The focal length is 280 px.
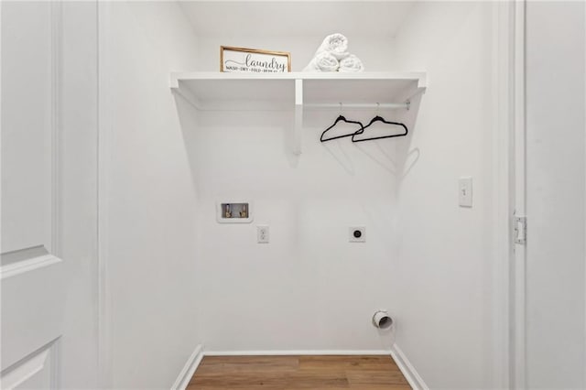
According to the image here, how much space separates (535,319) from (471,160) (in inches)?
22.7

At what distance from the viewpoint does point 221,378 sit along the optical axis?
5.31 feet

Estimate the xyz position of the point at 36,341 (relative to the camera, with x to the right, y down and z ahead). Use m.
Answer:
(-0.54, 0.31, 0.58)

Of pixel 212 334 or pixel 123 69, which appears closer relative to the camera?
pixel 123 69

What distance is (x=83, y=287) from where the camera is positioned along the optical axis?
2.42 feet

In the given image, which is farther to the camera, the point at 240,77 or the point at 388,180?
the point at 388,180

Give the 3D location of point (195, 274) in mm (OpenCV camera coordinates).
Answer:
(-641, 521, 1810)

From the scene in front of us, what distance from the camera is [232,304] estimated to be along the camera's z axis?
6.09 ft

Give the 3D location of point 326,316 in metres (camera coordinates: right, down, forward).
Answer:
(0.23, 0.82, 1.86)

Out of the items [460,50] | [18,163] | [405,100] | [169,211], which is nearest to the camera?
[18,163]

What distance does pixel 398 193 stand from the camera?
5.93ft

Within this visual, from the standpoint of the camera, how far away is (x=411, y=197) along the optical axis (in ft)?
5.32

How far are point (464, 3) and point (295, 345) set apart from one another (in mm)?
2057

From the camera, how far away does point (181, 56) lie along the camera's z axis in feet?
5.24

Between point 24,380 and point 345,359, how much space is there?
1.67 meters

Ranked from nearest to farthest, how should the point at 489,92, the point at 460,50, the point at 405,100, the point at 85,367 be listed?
the point at 85,367
the point at 489,92
the point at 460,50
the point at 405,100

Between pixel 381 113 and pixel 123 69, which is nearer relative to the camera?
pixel 123 69

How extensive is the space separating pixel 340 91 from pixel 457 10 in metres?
0.65

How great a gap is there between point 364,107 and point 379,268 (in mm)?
1055

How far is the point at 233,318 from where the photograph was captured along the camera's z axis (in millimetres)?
1856

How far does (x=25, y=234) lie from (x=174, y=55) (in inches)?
49.9

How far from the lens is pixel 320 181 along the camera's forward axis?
6.07ft

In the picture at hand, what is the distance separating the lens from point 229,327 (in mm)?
1854
